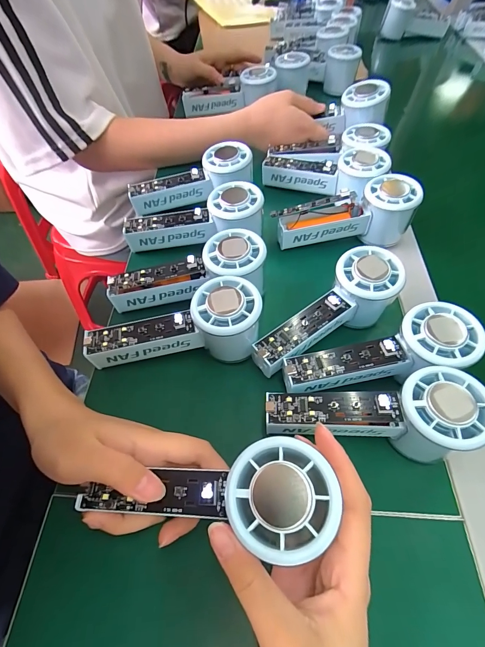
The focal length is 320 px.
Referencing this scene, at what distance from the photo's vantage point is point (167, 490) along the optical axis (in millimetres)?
177

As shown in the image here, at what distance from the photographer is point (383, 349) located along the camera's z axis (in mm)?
252

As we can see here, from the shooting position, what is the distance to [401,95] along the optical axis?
3.472 feet

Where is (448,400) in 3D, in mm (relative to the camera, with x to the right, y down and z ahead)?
(137, 52, 212)

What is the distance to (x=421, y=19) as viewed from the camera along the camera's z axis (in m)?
0.848

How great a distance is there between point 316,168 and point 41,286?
1302mm

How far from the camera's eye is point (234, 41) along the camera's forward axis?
87.6 cm

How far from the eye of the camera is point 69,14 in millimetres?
358

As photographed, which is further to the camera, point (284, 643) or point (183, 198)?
point (183, 198)

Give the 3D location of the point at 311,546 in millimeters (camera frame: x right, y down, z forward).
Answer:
(32, 103, 142)

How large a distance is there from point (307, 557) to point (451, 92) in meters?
2.739

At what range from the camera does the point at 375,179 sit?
0.363 m

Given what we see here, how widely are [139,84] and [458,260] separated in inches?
69.03

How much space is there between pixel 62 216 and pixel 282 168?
44.1 centimetres

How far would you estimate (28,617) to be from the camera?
0.189 meters

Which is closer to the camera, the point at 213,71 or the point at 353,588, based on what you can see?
the point at 353,588

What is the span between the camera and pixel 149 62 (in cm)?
57.1

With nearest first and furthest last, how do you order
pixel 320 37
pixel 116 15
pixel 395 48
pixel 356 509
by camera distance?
pixel 356 509 < pixel 116 15 < pixel 320 37 < pixel 395 48

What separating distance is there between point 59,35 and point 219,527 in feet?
1.634

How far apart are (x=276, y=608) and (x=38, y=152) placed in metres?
0.506

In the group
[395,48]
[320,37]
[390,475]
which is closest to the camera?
[390,475]

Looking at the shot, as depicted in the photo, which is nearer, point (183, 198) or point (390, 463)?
point (390, 463)

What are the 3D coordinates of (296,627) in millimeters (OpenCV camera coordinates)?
(24, 139, 138)
